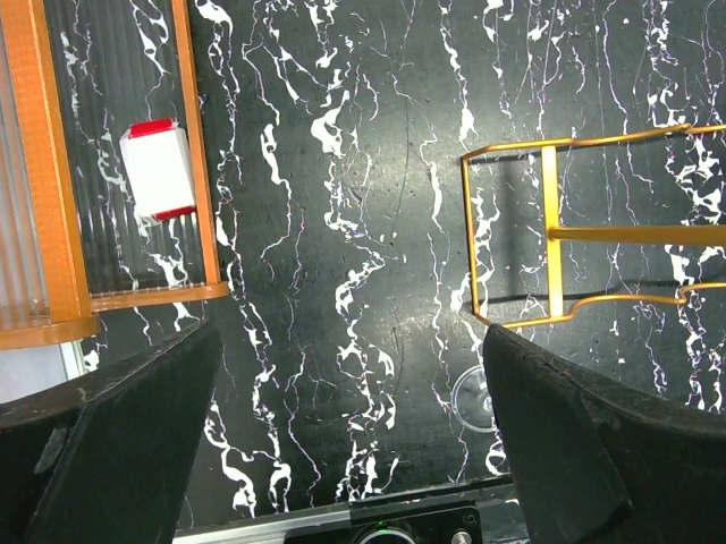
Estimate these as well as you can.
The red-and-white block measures 0.054 meters across.
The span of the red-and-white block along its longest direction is 0.080 meters.
